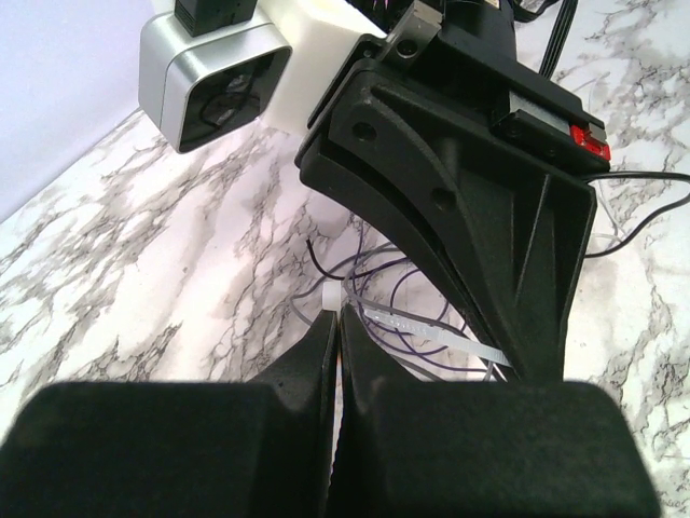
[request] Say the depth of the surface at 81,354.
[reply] 35.0 centimeters
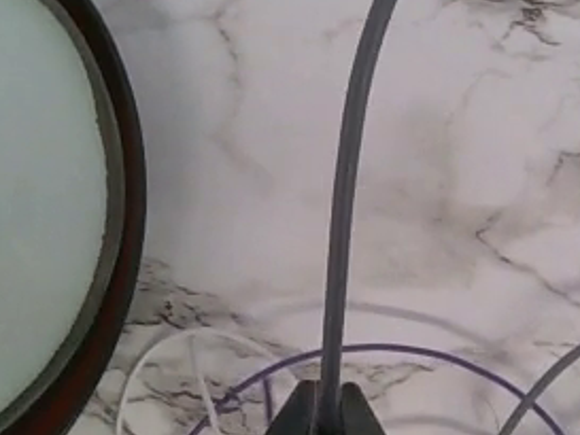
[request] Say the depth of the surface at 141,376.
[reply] 23.5 centimeters
